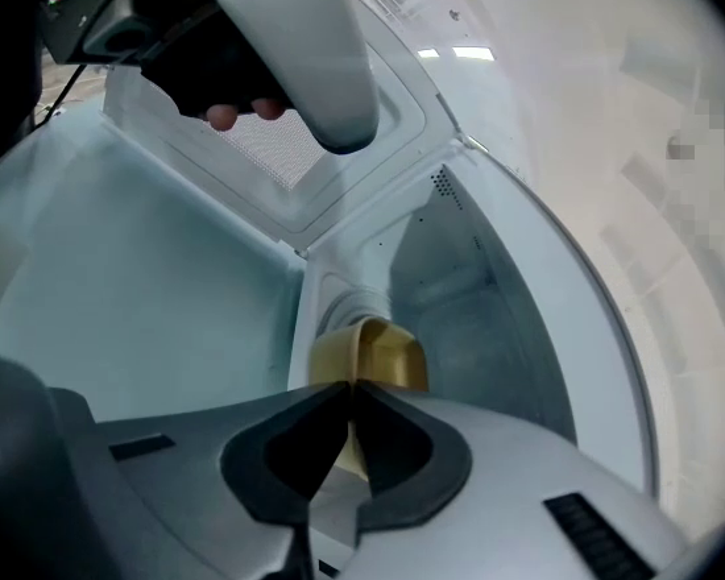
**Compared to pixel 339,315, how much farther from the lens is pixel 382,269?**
Approx. 8.8cm.

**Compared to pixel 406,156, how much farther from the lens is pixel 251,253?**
Approx. 6.1cm.

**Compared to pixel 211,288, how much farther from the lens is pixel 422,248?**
Approx. 11.7cm.

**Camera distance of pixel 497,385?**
Approx. 26.3cm.

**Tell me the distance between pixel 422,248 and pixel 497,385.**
Approx. 24.4cm.

